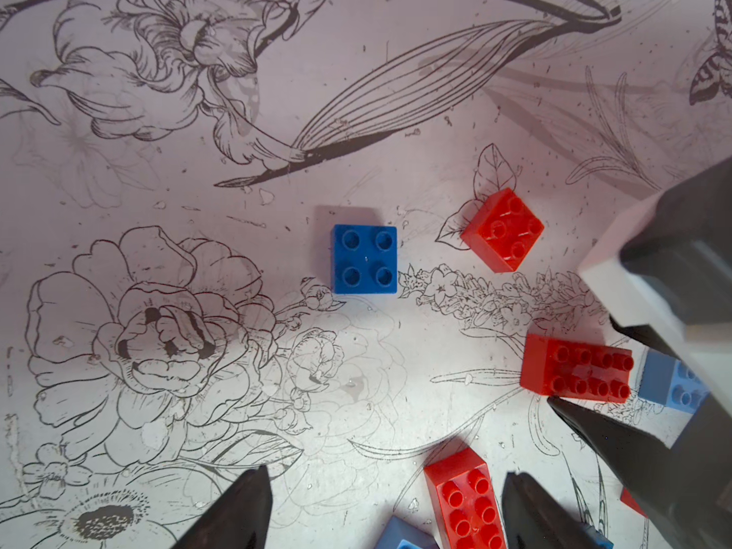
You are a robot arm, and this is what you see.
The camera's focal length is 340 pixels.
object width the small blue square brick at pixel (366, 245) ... 3.2 cm.
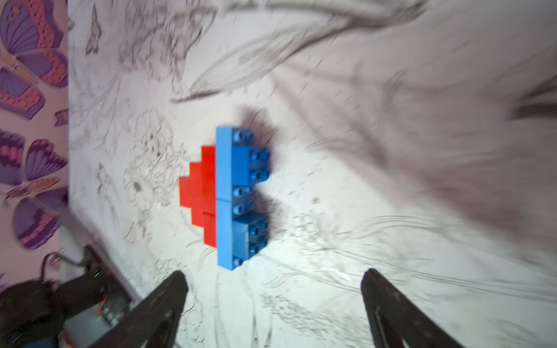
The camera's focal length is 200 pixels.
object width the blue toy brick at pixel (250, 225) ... 3.3 cm.
